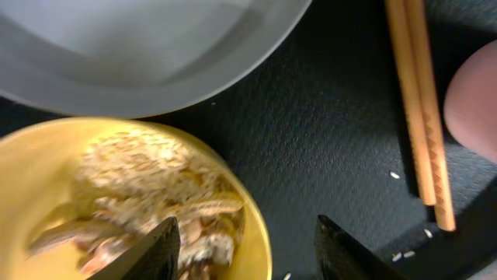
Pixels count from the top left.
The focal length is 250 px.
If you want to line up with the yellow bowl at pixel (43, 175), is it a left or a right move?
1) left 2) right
1

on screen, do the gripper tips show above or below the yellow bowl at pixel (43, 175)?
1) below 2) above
1

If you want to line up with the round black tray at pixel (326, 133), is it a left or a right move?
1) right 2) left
1

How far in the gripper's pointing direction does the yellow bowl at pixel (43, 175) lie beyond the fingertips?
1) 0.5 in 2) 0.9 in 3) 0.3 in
2

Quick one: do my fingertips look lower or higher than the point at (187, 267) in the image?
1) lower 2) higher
2

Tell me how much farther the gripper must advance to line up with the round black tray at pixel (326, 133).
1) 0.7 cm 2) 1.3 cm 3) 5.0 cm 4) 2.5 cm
3

